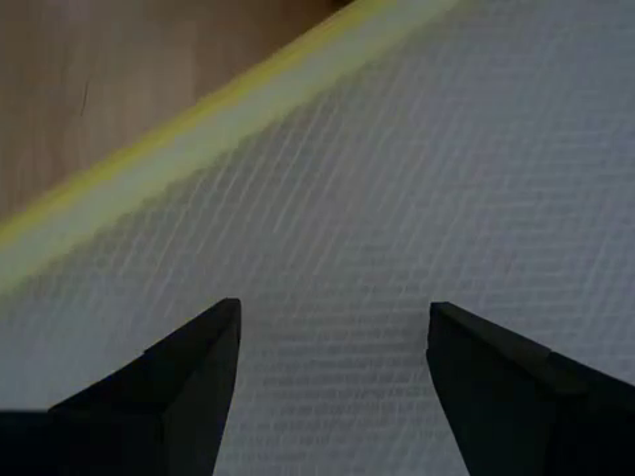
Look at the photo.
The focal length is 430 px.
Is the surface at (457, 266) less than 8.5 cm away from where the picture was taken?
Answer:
No
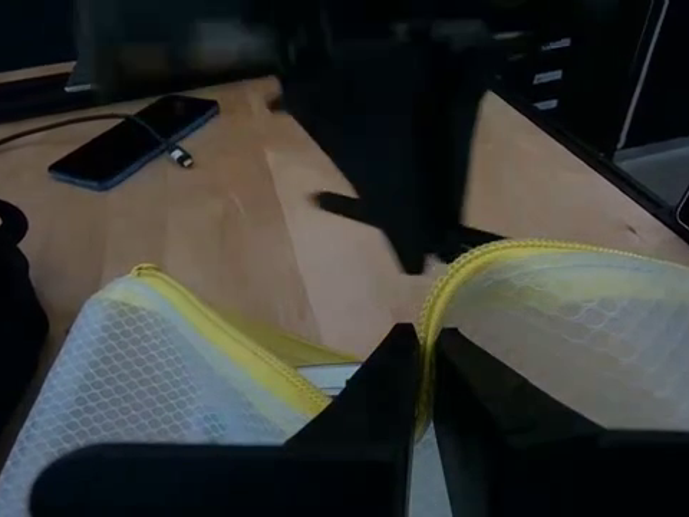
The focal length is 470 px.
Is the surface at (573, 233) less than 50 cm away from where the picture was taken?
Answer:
Yes
